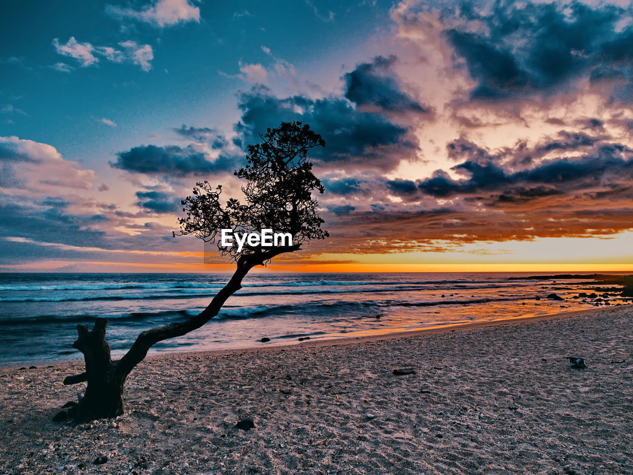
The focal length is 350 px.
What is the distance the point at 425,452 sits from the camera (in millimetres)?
5929

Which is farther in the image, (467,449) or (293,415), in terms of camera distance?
(293,415)

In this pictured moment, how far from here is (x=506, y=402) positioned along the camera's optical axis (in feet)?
26.4

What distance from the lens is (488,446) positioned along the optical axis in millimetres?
6045

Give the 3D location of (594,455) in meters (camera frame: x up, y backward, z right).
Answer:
(-3.54, -5.62, 4.50)

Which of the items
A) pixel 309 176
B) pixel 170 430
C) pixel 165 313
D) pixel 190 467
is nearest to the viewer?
pixel 190 467

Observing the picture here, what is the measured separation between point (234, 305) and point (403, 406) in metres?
32.4

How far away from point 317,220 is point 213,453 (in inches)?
213

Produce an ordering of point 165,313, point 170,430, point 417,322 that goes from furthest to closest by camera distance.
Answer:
point 165,313 > point 417,322 > point 170,430

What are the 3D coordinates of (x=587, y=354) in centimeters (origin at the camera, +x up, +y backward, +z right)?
(-413, -1225, 957)

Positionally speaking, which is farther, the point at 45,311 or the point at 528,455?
the point at 45,311

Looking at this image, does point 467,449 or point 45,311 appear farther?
point 45,311

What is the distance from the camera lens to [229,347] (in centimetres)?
1869

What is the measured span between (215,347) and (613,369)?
16.8 metres

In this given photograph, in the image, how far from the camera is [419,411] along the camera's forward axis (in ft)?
25.3

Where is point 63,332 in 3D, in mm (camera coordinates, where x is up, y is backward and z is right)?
(-6100, -22639, -16196)

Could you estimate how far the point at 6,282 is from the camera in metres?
78.7

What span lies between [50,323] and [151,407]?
24.0 metres

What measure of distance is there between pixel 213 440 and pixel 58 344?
57.6 ft

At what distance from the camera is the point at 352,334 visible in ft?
72.6

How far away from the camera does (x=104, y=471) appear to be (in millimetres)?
5469

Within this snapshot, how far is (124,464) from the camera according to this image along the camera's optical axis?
5.67m

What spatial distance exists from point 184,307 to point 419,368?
3269 cm
